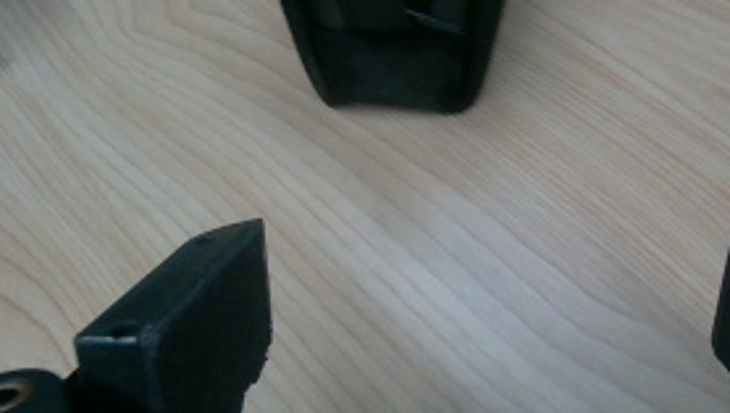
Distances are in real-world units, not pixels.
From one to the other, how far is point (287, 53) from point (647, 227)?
0.494 feet

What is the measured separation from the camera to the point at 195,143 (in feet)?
0.68

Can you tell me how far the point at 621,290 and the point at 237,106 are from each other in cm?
14.7

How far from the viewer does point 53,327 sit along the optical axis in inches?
6.62

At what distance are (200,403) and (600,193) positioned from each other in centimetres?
13.7

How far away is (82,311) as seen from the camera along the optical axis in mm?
170

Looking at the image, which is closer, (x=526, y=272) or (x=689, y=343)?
(x=689, y=343)

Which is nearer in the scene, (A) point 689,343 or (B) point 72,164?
(A) point 689,343

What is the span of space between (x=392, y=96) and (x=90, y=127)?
0.364 ft

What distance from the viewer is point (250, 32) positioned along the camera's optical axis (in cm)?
24.5

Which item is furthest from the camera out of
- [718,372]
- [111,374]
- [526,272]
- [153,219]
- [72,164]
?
[72,164]

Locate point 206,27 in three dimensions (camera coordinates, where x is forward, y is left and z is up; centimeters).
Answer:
(25.2, 6.5, 7.5)

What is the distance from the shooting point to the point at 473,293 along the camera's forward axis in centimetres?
15.5

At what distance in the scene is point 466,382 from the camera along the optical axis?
0.457 feet

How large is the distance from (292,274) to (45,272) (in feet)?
0.25

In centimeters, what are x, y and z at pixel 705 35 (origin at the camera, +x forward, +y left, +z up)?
(20.8, -13.2, 6.6)

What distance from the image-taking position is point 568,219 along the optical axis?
16.5 centimetres

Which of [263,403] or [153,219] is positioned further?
[153,219]

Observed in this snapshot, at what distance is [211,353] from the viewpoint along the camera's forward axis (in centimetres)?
7.6

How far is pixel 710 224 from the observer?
0.16 metres

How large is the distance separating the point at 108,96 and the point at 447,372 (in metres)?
0.17

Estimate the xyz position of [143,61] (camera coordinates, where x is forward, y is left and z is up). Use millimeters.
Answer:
(242, 87, 57)

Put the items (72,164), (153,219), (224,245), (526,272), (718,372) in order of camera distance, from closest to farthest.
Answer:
(224,245) → (718,372) → (526,272) → (153,219) → (72,164)
